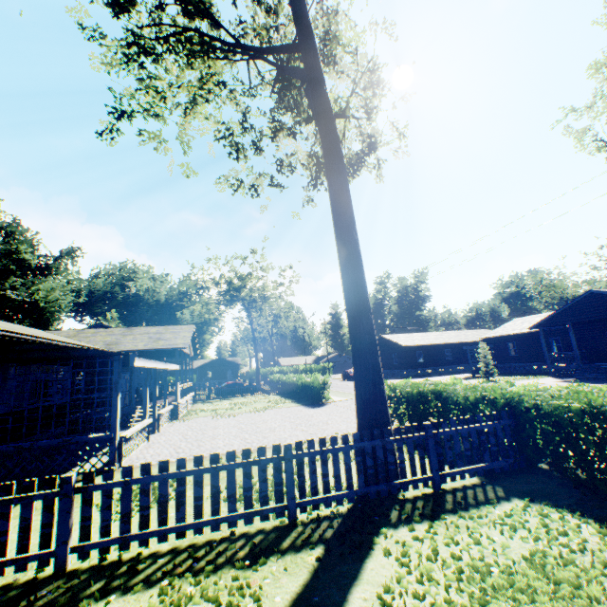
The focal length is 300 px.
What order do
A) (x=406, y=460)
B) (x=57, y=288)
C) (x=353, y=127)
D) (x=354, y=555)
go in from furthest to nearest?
(x=57, y=288) > (x=353, y=127) > (x=406, y=460) > (x=354, y=555)

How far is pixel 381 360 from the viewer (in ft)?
167

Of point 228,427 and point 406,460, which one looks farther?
point 228,427

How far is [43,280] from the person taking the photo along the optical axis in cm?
4522

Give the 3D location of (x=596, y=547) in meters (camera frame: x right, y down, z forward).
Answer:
(3.90, 3.25, 4.04)

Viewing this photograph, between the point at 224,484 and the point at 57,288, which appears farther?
the point at 57,288

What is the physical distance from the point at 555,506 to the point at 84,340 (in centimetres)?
2414

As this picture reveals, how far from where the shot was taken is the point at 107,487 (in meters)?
4.84

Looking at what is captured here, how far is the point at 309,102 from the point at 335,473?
32.0ft

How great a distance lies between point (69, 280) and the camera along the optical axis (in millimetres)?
50625

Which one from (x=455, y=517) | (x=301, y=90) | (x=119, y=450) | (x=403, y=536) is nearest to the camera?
(x=403, y=536)

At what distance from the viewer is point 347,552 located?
4.37 metres

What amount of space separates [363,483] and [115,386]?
8322 millimetres

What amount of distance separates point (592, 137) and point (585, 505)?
25716mm

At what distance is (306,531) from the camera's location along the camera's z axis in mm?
5004

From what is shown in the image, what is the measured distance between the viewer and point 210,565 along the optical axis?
13.7ft

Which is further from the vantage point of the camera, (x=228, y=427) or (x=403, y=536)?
(x=228, y=427)

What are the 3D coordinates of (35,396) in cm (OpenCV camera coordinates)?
(-1144, 399, 1295)

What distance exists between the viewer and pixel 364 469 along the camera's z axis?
6406 mm

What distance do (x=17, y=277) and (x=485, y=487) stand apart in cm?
6067

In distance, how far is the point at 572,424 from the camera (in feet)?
18.7

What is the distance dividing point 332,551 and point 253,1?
1591cm

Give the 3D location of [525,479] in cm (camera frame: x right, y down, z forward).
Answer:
(464, 367, 633)
